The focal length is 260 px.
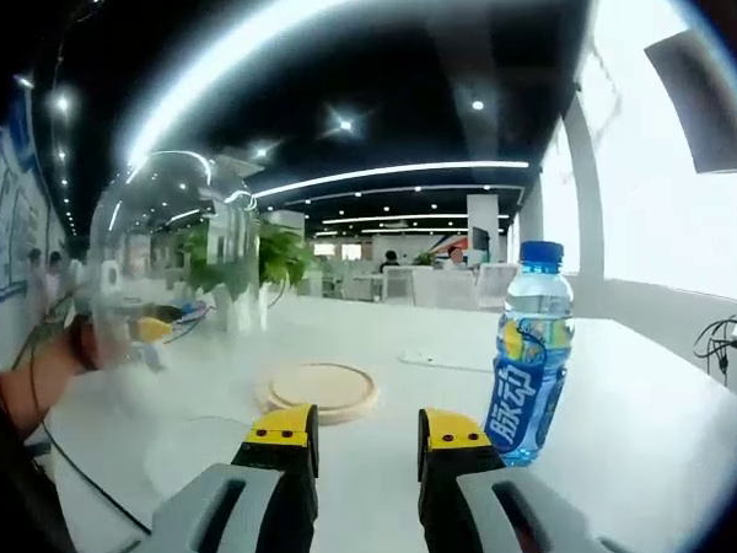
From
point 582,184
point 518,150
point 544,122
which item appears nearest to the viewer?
point 582,184

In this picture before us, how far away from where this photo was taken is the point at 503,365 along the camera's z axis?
0.18 metres

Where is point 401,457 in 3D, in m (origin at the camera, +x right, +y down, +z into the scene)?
(0.031, 0.171, 0.202)

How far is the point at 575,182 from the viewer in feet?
6.66

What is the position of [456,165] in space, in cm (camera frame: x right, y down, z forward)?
(145.7, -186.1, 389.1)

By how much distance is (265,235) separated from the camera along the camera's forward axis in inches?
22.39

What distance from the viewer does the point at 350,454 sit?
208mm

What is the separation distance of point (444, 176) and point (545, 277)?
4906 millimetres

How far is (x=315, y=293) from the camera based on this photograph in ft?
16.20

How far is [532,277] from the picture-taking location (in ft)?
0.55

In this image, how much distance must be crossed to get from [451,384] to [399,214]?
5.53 m

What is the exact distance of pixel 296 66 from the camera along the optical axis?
1881mm

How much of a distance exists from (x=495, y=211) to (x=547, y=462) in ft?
18.15

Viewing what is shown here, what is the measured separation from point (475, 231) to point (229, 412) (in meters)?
4.26

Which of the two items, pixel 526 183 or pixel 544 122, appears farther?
pixel 526 183

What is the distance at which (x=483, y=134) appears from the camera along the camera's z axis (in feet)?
9.88

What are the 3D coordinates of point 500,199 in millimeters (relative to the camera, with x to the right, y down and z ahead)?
(2863, -1688, 4980)

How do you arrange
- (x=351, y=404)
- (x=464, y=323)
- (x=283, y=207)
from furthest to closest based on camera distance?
(x=283, y=207)
(x=464, y=323)
(x=351, y=404)

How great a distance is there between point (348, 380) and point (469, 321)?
23.20 inches

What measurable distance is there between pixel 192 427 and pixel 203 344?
0.34m

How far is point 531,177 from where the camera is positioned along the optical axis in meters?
4.03

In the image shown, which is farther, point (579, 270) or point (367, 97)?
point (367, 97)

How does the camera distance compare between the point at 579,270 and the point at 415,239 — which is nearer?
the point at 579,270
